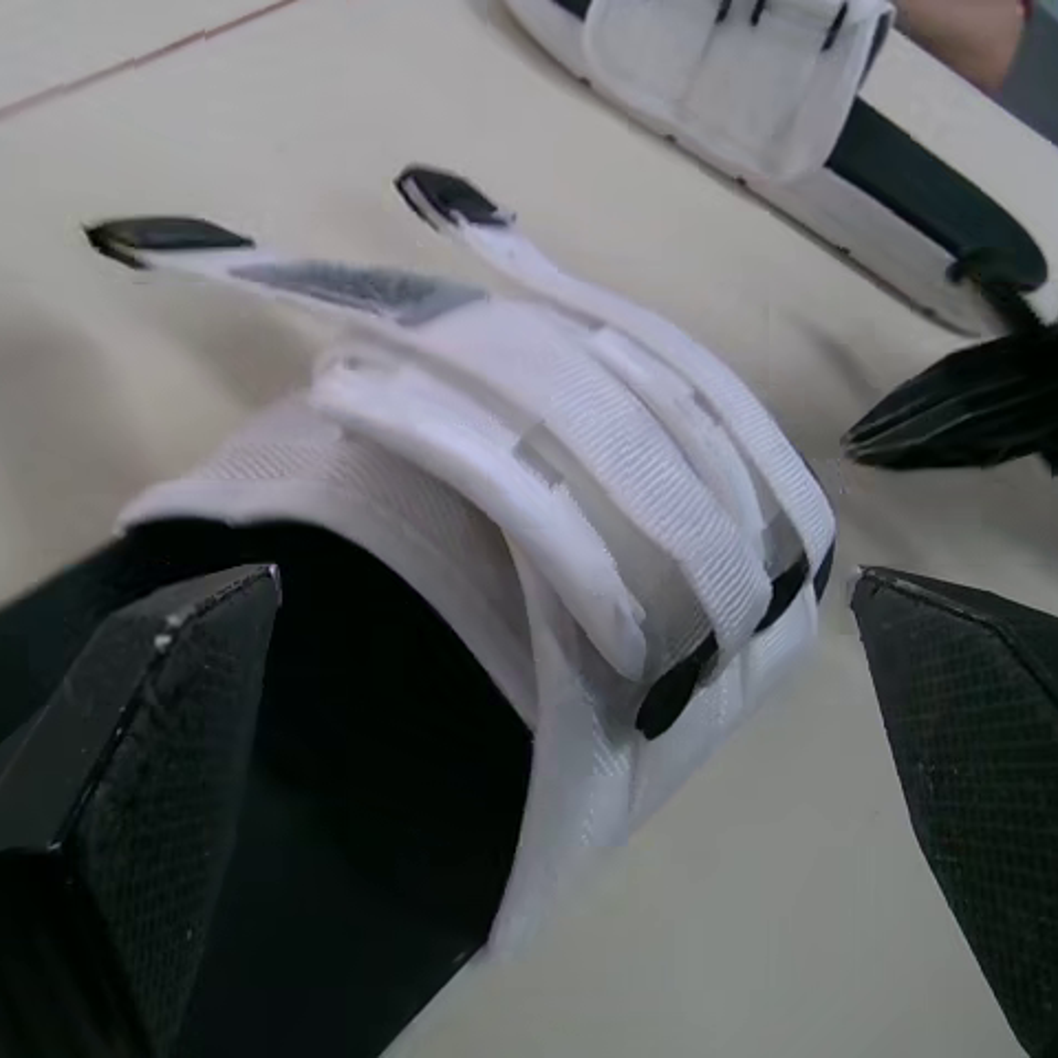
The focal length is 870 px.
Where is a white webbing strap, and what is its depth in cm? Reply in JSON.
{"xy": [754, 78], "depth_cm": 32.8}
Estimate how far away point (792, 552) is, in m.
0.132
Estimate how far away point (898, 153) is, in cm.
36.7
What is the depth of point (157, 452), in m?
0.179
